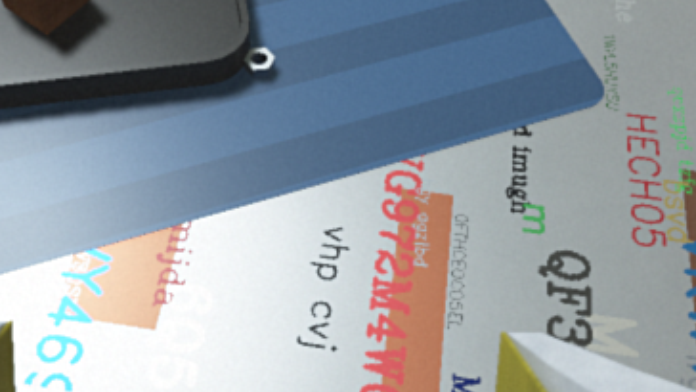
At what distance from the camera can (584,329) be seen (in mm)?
366

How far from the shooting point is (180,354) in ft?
1.14

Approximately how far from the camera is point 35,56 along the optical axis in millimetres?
422

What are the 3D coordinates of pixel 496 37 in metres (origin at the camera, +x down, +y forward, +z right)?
(-0.079, 0.449, 0.073)

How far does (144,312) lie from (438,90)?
0.17 metres

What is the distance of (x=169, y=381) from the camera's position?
34.1cm

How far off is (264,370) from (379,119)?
13.4cm

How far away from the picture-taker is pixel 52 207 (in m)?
0.38

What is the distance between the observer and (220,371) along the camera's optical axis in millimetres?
345

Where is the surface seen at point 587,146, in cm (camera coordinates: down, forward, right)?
(-2.3, 41.6, 10.9)

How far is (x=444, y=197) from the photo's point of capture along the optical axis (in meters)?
0.40

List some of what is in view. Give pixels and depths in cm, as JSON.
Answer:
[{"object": "nut", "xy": [259, 69], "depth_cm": 42.1}, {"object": "tray", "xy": [104, 48], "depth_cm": 42.7}]

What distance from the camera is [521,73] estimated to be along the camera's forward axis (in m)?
0.44
